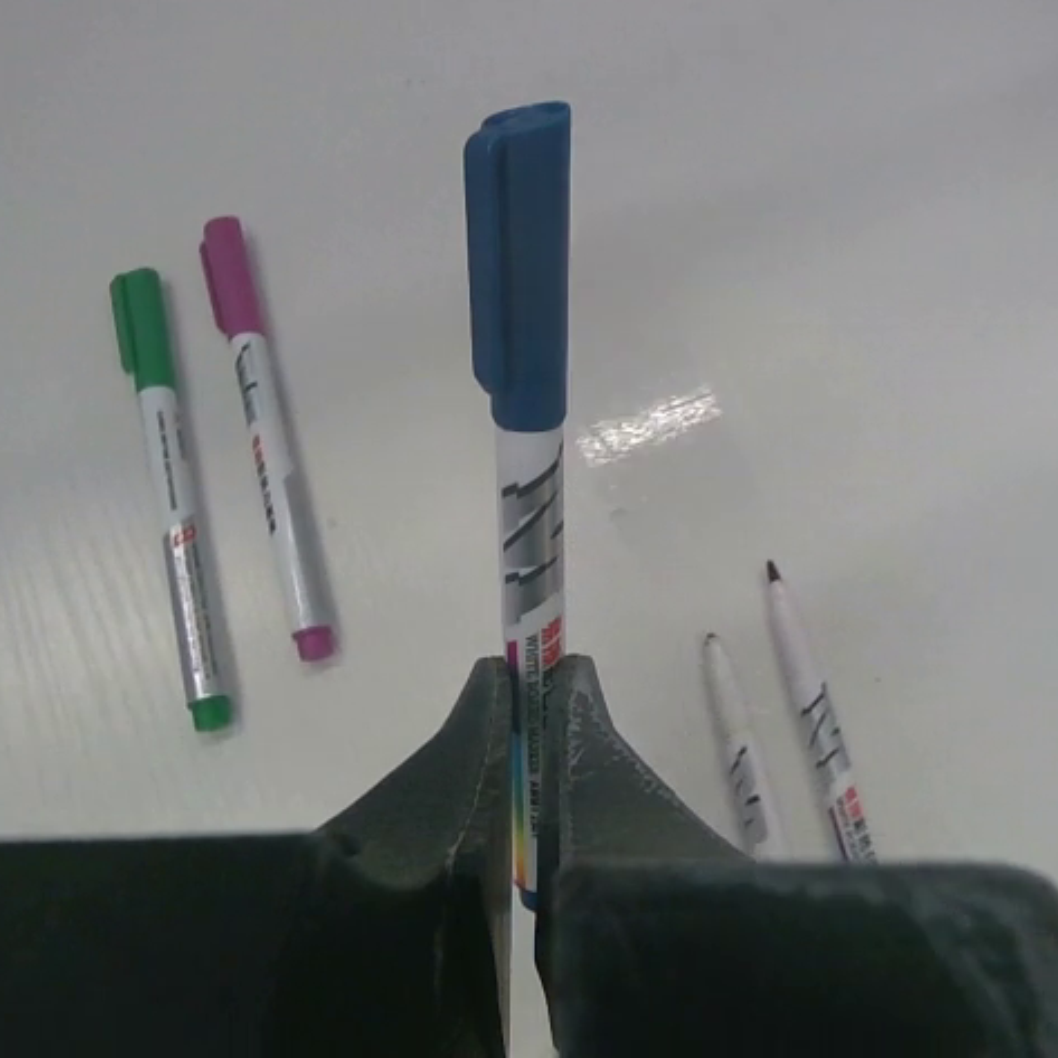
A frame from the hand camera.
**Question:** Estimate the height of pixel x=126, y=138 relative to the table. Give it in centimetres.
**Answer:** Its height is 0.0 cm.

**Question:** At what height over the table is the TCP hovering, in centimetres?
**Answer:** The drop is 9.8 cm.

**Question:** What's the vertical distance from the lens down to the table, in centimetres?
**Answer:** The camera is at 24.7 cm.

